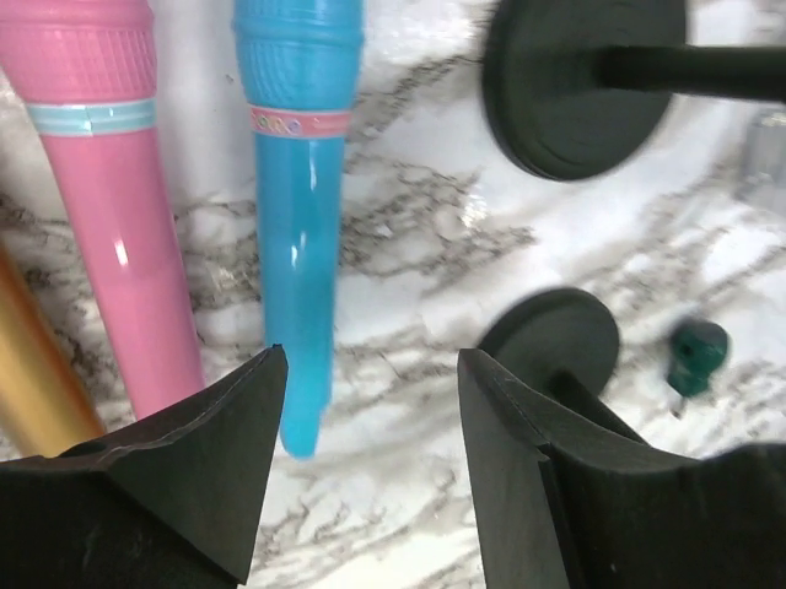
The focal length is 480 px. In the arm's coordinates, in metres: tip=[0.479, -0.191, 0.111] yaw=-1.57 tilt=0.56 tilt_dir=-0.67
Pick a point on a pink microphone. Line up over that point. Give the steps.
Pink microphone: pixel (77, 58)
Where the gripper would land: (326, 284)
Gap right in the image ≈ -0.069 m
Gap up in the image ≈ 0.085 m
Image right, in the arm's axes = (cos(yaw), sin(yaw)) = (cos(-1.57), sin(-1.57)) = (0.001, -1.000)
Image up, in the arm's axes = (-sin(yaw), cos(yaw)) = (1.000, 0.001)
Move = gap right · image right + gap up · image up = -0.069 · (0.001, -1.000) + 0.085 · (1.000, 0.001) = (0.085, 0.069) m
Target = tip + move = (0.479, -0.191) + (0.085, 0.069) = (0.564, -0.122) m
Length of the move = √(0.085² + 0.069²) = 0.109 m
Lined up already (within 0.02 m)? 0.109 ≥ 0.02, so no
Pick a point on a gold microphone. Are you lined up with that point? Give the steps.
Gold microphone: pixel (47, 414)
Where the gripper would land: (326, 284)
Gap right in the image ≈ -0.115 m
Gap up in the image ≈ -0.041 m
Image right, in the arm's axes = (cos(yaw), sin(yaw)) = (cos(-1.57), sin(-1.57)) = (0.001, -1.000)
Image up, in the arm's axes = (-sin(yaw), cos(yaw)) = (1.000, 0.001)
Move = gap right · image right + gap up · image up = -0.115 · (0.001, -1.000) + (-0.041) · (1.000, 0.001) = (-0.041, 0.115) m
Target = tip + move = (0.479, -0.191) + (-0.041, 0.115) = (0.438, -0.076) m
Length of the move = √((-0.041)² + 0.115²) = 0.122 m
Lined up (within 0.02 m)? 0.122 ≥ 0.02, so no
